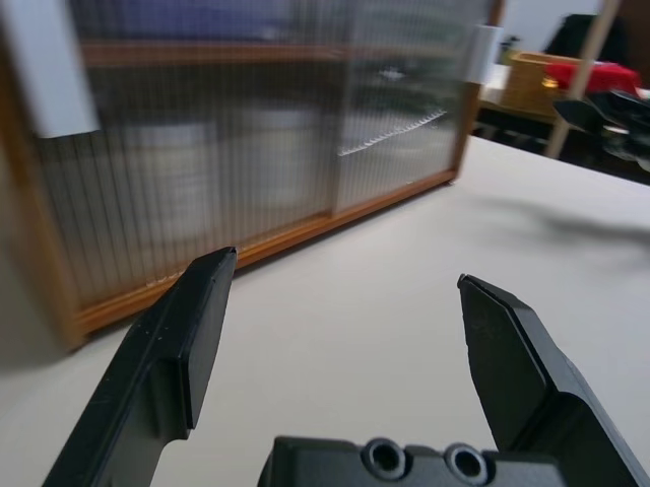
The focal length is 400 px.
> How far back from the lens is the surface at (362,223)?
16.0 in
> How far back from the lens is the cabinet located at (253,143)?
11.1 in
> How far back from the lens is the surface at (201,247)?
11.2 in
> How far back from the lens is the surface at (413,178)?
17.6 in
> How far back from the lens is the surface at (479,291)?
3.9 in
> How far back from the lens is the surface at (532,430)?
2.9 in
